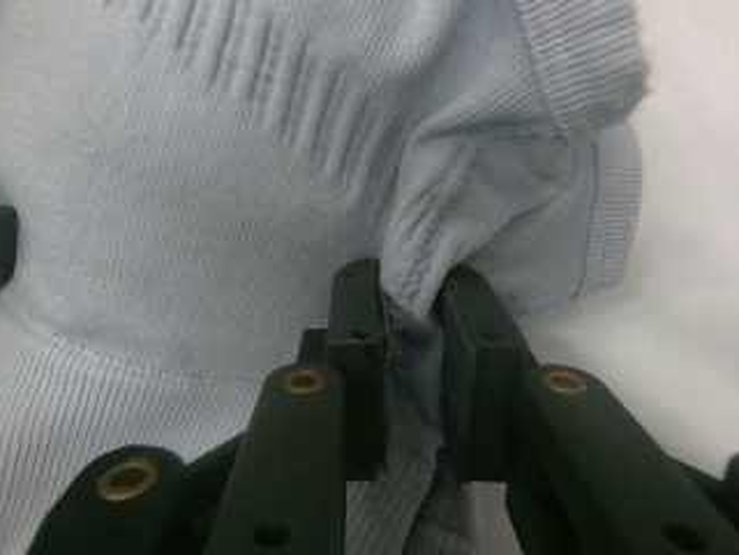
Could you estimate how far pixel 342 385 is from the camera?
2.68 inches

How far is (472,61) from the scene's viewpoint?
0.277ft

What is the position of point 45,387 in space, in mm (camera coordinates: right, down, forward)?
(-57, 19, 86)

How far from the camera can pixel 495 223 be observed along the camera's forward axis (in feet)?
0.298

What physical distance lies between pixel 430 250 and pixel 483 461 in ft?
0.119

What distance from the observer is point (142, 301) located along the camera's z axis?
0.088 m

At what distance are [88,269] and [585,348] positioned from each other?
110mm

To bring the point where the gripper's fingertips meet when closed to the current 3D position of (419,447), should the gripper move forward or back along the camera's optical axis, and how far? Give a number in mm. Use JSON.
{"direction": "back", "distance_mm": 21}

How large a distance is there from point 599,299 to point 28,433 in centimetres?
12.6

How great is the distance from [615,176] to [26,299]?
0.112m

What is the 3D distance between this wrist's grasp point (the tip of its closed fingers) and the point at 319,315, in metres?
0.020

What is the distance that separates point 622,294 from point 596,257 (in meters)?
0.035

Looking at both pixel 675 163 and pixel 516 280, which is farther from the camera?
pixel 675 163

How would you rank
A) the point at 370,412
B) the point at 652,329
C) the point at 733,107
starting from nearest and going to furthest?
the point at 370,412 < the point at 652,329 < the point at 733,107

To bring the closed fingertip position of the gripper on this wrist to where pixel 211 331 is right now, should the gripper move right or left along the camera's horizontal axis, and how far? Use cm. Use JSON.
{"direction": "left", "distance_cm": 3.5}

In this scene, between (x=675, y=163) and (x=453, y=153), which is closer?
(x=453, y=153)

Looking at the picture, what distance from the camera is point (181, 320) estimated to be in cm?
9.0

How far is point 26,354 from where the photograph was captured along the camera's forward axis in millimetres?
87

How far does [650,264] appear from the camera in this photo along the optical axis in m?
0.130

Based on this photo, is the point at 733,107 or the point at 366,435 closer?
the point at 366,435

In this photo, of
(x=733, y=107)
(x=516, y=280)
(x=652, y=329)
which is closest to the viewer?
(x=516, y=280)

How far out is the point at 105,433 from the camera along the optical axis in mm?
88

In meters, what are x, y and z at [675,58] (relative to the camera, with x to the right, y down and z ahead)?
(0.092, -0.066, 0.153)

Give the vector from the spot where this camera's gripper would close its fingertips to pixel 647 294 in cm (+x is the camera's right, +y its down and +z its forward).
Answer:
(6.4, -0.2, 1.5)

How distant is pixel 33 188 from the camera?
83 millimetres

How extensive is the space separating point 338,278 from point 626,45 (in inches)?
2.34

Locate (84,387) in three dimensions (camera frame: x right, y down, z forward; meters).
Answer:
(-0.050, 0.019, 0.087)
